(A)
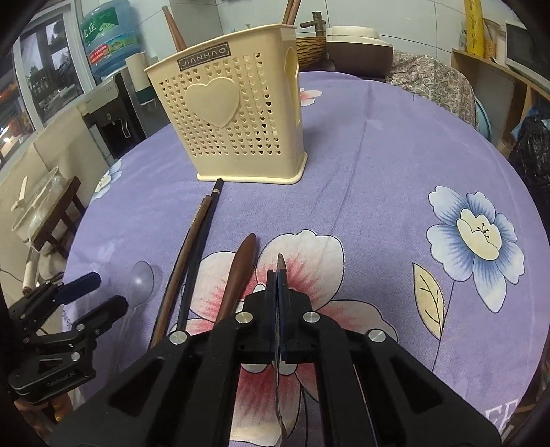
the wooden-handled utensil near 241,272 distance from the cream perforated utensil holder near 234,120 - 13.1 cm
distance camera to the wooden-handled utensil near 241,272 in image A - 14.9 cm
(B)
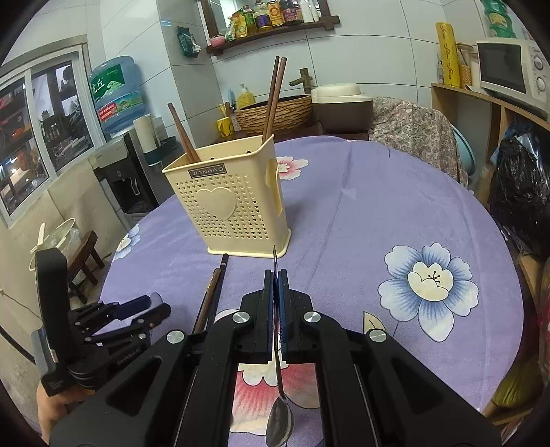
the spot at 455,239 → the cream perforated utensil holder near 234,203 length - 32.0 cm
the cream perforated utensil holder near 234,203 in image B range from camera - 24.9 cm
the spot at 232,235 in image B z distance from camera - 29.1 cm
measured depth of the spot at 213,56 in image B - 96.7 cm
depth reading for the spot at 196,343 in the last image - 7.0 cm
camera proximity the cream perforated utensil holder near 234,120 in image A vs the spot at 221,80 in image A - The spot at 221,80 in image A
